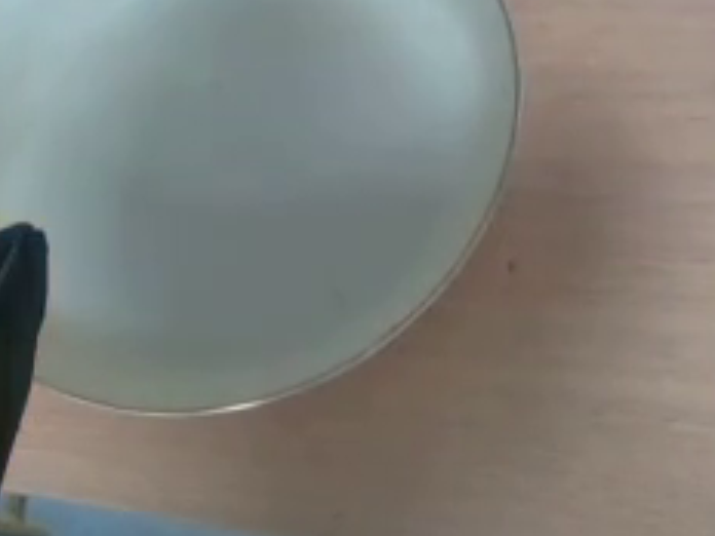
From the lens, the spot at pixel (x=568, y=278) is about two hundred thirty-two millimetres away.
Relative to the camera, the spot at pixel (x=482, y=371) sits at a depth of two hundred thirty-one millimetres.
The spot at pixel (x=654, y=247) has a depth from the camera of two hundred thirty millimetres.
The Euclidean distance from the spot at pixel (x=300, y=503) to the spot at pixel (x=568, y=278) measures eighty millimetres.
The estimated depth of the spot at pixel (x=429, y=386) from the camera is two hundred thirty-three millimetres.
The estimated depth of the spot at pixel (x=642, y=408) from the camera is two hundred twenty-two millimetres.
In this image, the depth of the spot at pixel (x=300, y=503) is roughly two hundred thirty-two millimetres.
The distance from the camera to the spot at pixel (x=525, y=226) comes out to two hundred thirty-eight millimetres.
